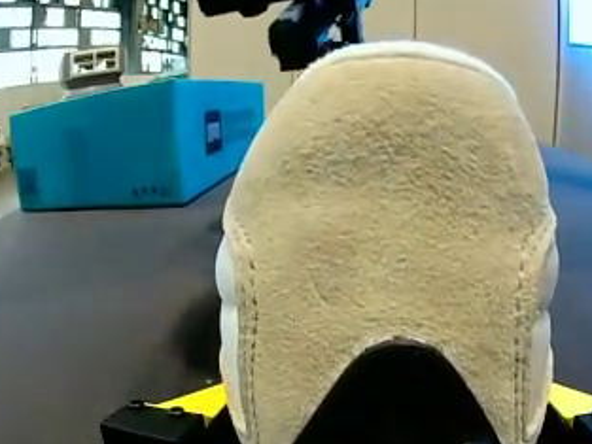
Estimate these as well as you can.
Measured from the camera, pixel <532, 8> sits behind pixel <441, 341> by 159.3 centimeters.
Measured from the camera, pixel <273, 89> sits behind pixel <137, 288> by 229.9 centimeters.
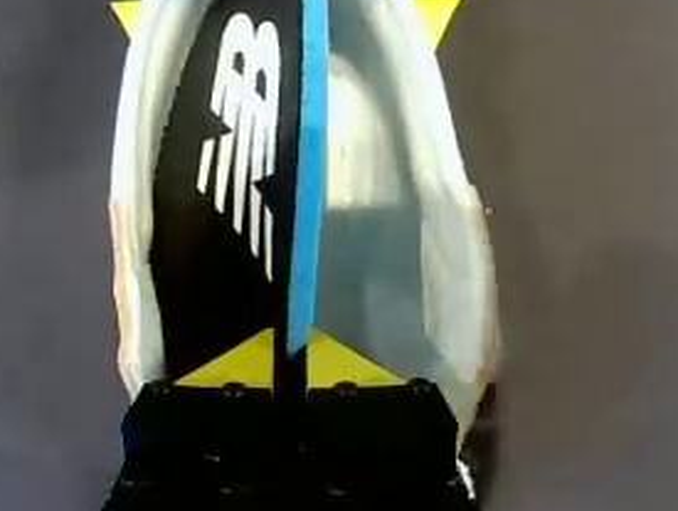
Measured from the camera, pixel <518, 95> sits behind pixel <144, 70> by 8.6 centimeters.
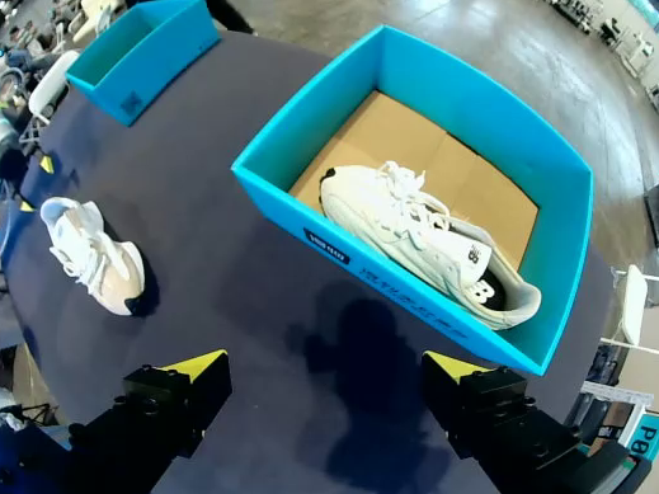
Measured from the camera, pixel <178, 207> sits behind pixel <305, 233> by 8.3 centimeters.
